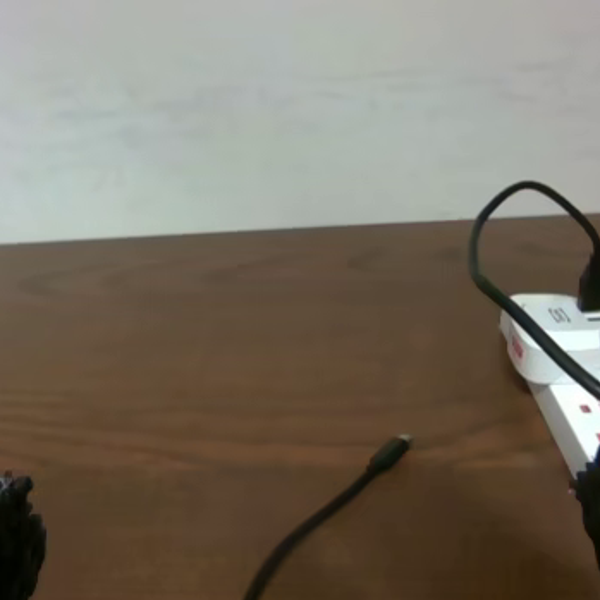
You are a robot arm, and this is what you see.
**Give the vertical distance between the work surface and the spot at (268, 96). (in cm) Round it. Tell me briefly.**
It's 14 centimetres up.

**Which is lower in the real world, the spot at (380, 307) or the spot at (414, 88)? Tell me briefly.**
The spot at (380, 307) is lower.

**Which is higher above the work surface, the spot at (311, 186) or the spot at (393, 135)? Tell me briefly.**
The spot at (393, 135) is higher.

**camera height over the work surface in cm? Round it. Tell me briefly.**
The camera is at 24 centimetres.

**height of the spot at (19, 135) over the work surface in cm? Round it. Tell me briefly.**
It's 12 centimetres up.

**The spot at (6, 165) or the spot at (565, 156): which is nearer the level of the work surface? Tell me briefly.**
The spot at (565, 156) is lower.

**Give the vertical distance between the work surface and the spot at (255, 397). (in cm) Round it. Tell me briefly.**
It's 0 centimetres up.

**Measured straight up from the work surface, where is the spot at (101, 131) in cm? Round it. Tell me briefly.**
Its height is 12 centimetres.

